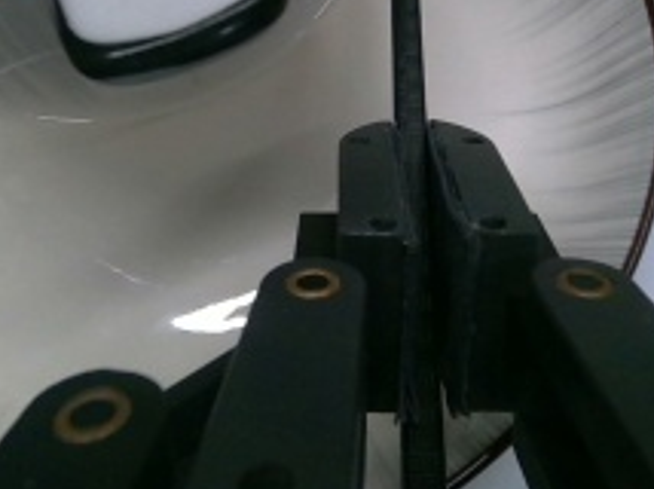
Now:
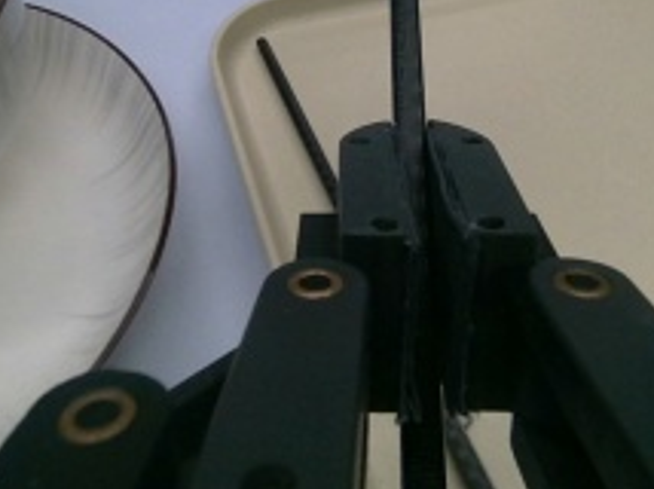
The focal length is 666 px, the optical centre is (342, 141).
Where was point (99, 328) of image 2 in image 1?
[556, 121]
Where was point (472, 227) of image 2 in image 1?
on the gripper
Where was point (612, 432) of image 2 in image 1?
on the gripper
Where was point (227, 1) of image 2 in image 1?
out of view
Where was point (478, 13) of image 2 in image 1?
out of view
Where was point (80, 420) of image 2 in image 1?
on the gripper
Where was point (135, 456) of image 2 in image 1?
on the gripper
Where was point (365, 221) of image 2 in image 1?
on the gripper
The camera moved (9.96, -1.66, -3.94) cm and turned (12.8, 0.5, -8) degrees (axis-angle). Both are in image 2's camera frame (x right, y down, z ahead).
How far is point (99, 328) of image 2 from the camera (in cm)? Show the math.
Same point in image 1: (556, 121)
Lens distortion: small
With the camera's turn undone = (556, 121) rotated by (-12.8, -0.5, 8) degrees = (545, 301)
Shift in x = 545 − 99 = 446 px
Pixels from centre = 545 − 342 = 203 px
Depth = (focal length × move right − pixels from centre × move ahead) / shift = (666 × 9.96 − 203 × (-3.94)) / 446 = (6633.36 − (-799.82)) / 446 = 7433.18 / 446 = 16.7 cm
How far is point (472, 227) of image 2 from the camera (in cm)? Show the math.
Same point in image 1: it moves with the camera, so can't triangulate
Depth ≈ 7.6 cm
